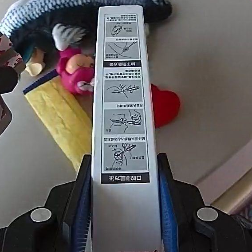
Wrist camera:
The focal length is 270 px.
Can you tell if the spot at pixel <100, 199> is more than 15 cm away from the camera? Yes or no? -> No.
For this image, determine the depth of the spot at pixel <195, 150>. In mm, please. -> Maybe 230 mm.
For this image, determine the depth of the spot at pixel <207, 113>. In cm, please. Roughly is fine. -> The spot at pixel <207, 113> sits about 25 cm away.
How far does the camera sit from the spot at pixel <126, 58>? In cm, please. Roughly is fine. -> Roughly 13 cm from the viewpoint.
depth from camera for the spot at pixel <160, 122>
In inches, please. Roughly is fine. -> The depth is 9 in.
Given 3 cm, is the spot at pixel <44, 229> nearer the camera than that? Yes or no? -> No.
